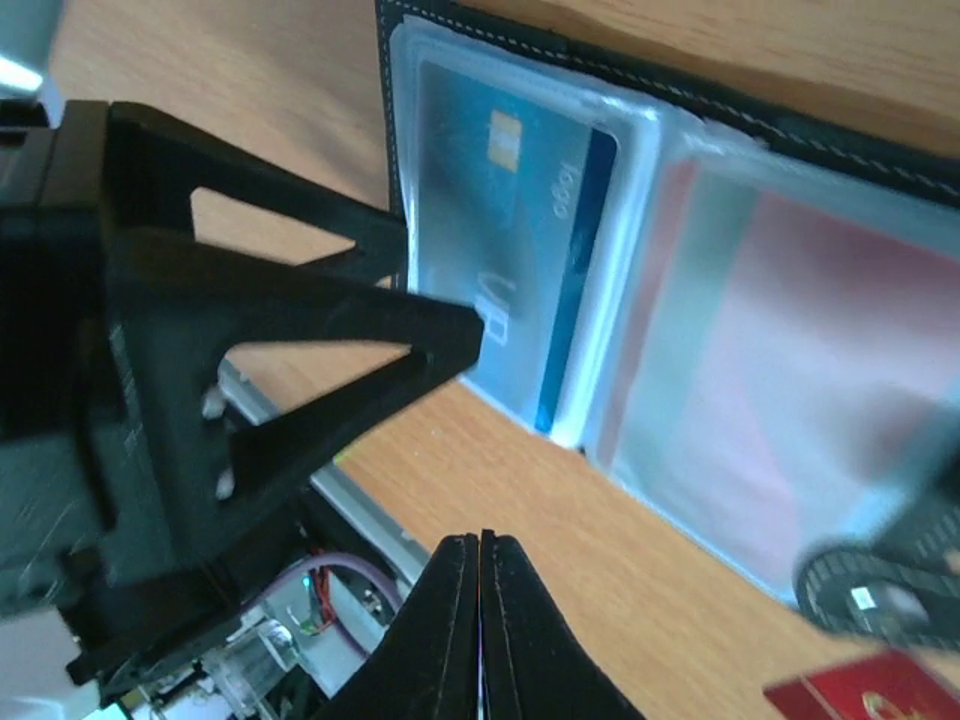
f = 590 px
Which side of centre would the card holder at pixel (755, 356) appear on in a copy of this photo wrongly mirrored left-to-right once, left or right?

Left

Sweeping upward from the bottom border of the picture, would the blue credit card at pixel (515, 176) be reached after the red VIP card at pixel (888, 686)?

Yes

After mirroring the image left-to-right, which would appear higher, the blue credit card at pixel (515, 176) or the red VIP card at pixel (888, 686)?

The blue credit card

If a divider were set up midway between the blue credit card at pixel (515, 176) and the red VIP card at pixel (888, 686), which compartment would the blue credit card at pixel (515, 176) end up in, from the camera's view: right or left?

Left

If x runs from the photo's left edge rightward, is the red VIP card at pixel (888, 686)'s x minus the blue credit card at pixel (515, 176)'s x positive?

Yes

